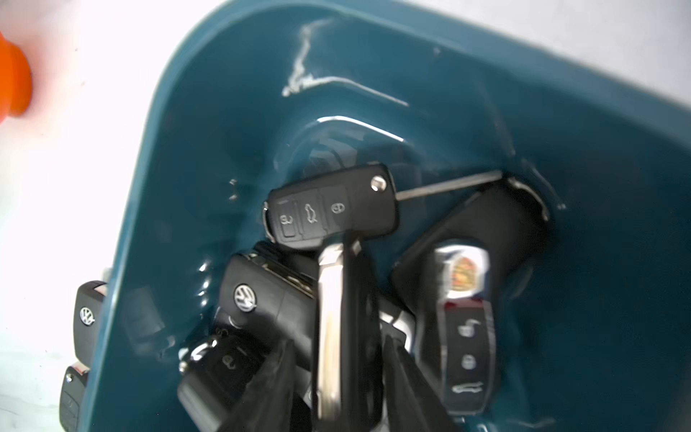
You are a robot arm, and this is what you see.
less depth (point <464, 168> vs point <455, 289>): Point <455, 289>.
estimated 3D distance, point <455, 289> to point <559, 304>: 46mm.
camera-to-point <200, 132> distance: 90mm.
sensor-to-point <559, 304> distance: 94mm.
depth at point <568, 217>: 93mm.
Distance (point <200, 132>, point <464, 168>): 111mm.
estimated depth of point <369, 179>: 108mm.
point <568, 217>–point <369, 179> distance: 78mm.
